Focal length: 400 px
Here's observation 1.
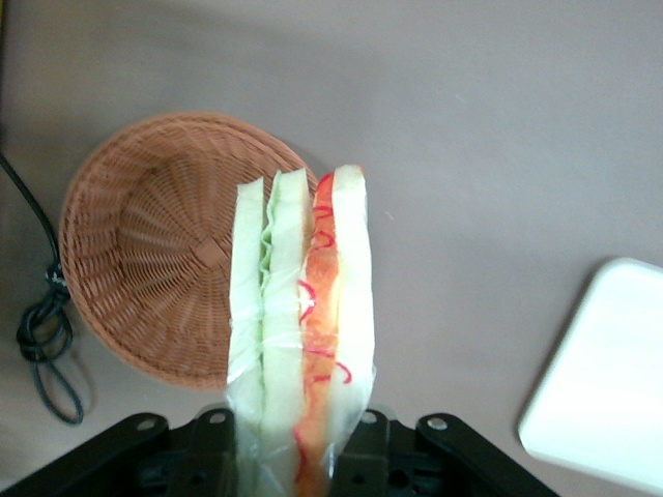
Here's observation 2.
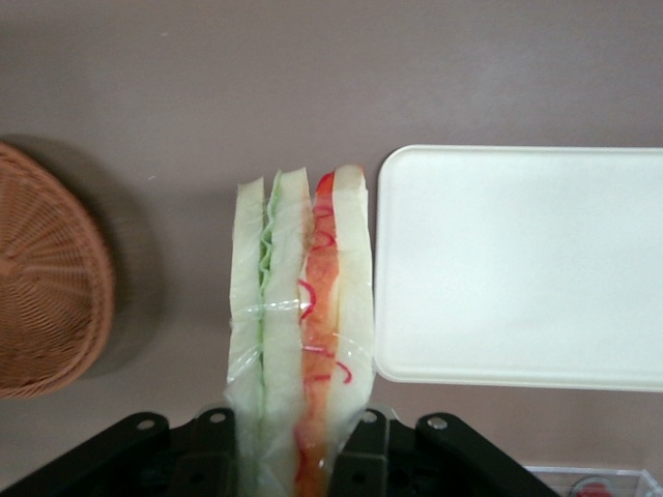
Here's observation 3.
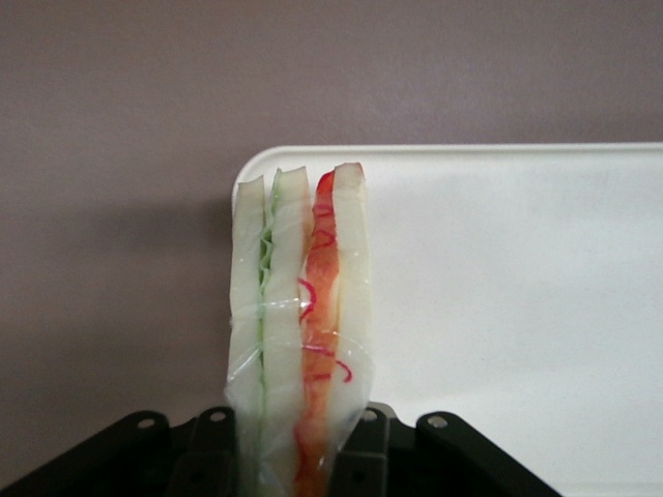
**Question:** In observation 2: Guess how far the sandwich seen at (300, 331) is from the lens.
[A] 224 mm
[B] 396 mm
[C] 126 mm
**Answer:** C

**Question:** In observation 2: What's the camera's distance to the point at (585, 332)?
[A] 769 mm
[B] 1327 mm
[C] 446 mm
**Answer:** C

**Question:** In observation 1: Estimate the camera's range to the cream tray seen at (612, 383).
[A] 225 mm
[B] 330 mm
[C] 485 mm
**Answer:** C

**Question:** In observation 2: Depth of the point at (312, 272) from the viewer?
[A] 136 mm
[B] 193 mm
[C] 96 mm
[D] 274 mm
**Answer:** A

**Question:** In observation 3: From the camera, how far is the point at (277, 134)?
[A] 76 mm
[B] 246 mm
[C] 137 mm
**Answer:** B

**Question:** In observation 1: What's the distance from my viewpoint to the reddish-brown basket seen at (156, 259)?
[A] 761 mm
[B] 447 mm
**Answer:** B

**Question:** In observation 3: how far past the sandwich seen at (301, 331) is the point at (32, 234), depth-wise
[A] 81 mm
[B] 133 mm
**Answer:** B

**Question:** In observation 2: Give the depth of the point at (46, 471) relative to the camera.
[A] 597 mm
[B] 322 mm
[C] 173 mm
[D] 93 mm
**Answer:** D

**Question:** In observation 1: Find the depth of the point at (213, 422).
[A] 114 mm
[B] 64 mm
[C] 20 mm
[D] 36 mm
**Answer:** A

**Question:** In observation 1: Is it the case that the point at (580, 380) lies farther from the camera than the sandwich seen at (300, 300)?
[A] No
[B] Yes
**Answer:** B

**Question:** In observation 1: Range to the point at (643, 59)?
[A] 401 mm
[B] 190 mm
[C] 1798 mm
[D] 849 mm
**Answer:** A

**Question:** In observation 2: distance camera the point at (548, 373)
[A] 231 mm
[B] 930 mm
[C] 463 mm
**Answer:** C

